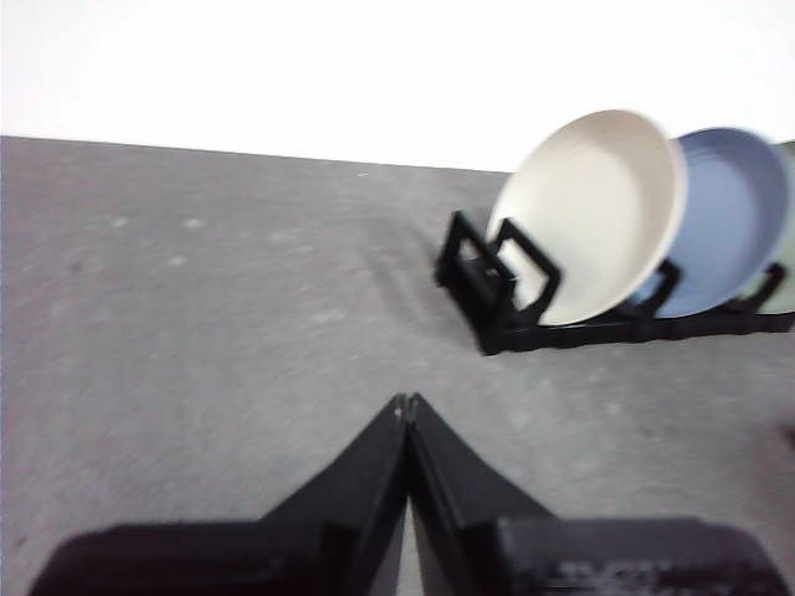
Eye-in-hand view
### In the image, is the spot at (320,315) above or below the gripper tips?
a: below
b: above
b: above

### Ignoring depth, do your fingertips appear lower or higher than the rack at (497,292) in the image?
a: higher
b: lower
b: lower

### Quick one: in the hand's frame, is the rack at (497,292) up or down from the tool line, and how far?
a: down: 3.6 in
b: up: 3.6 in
a: down: 3.6 in

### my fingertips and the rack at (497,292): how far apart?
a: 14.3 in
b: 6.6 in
a: 14.3 in

